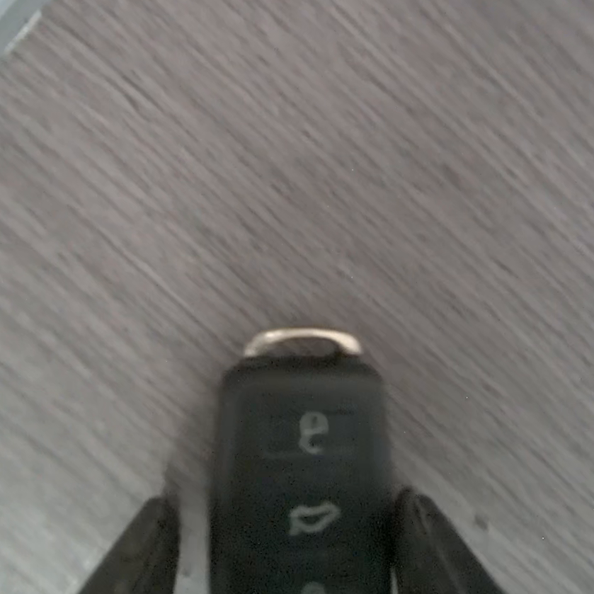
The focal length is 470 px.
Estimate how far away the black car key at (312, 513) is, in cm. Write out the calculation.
Physical span ≈ 3.2 cm
Edge pixels: (209, 513), (389, 513)
Span in the image = 389 - 209 = 180 px
Depth = focal length * physical span / span in the image = 470 * 3.2 / 180 = 8.4 cm
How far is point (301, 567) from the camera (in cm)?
8.0
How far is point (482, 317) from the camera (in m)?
0.105
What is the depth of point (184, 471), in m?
0.098
